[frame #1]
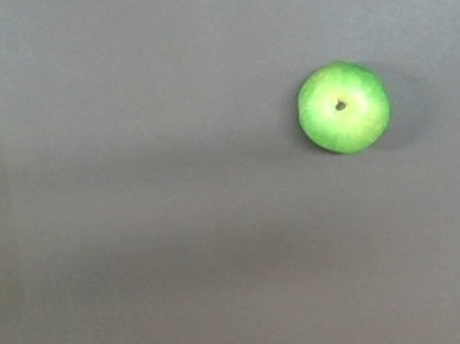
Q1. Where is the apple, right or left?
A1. right

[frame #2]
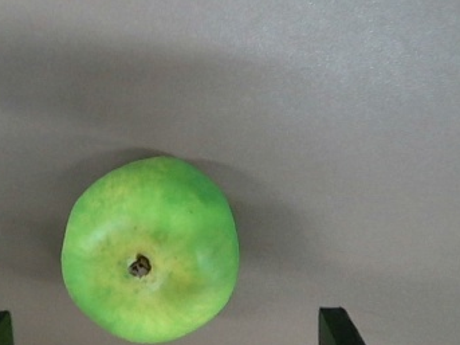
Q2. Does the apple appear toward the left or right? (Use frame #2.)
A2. left

